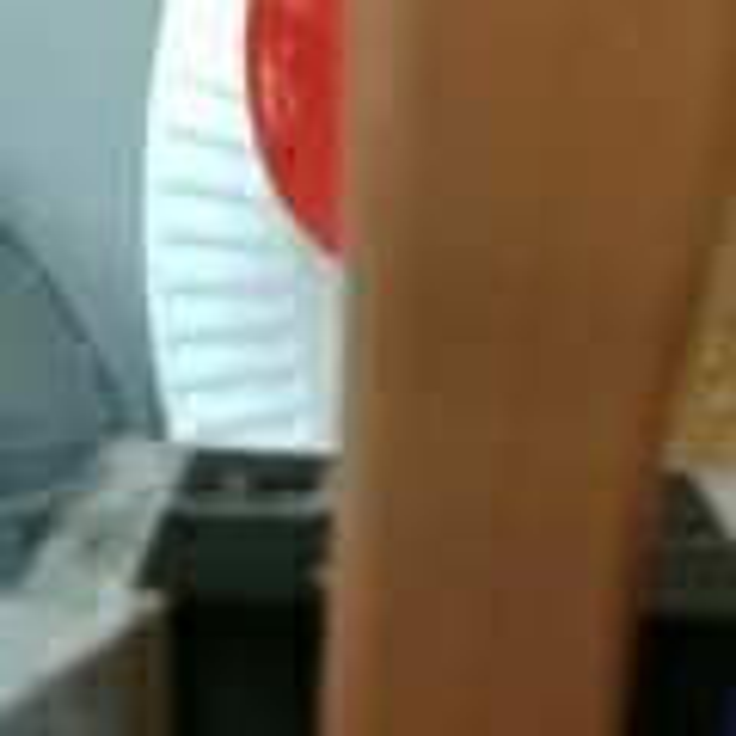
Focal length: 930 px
<question>Would you say point (101, 223) or the tomato at (297, 125) is farther from the camera?</question>
<answer>Point (101, 223).</answer>
<question>What depth would a depth sensor at the camera report for point (138, 82)?</question>
<answer>0.195 m.</answer>
<question>I want to know how far point (328, 3) is from the camera.</question>
<answer>0.127 m.</answer>
